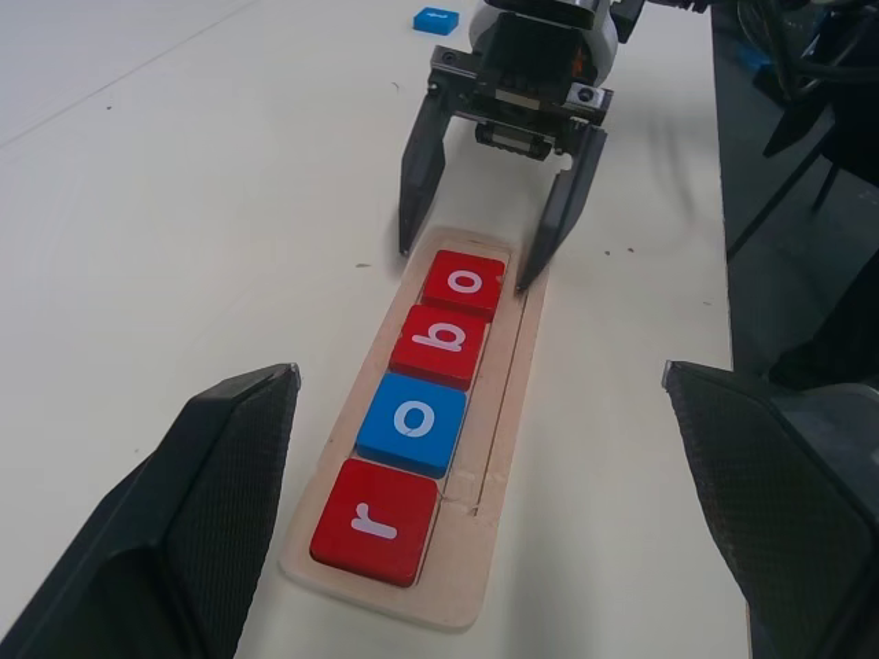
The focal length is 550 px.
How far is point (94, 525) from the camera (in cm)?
6.1
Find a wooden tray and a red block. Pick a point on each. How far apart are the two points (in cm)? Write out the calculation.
Wooden tray: pixel (444, 600), depth ≈ 15.1 cm
Red block: pixel (371, 534), depth ≈ 15.5 cm
Offset in the image plane ≈ 2.7 cm
Depth offset = 15.5 - 15.1 = 0.4 cm
Straight-line distance = √(offset in the image plane² + depth offset²) = √(2.7² + 0.4²) = 2.7 cm
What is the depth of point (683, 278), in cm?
25.4
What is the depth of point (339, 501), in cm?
16.1
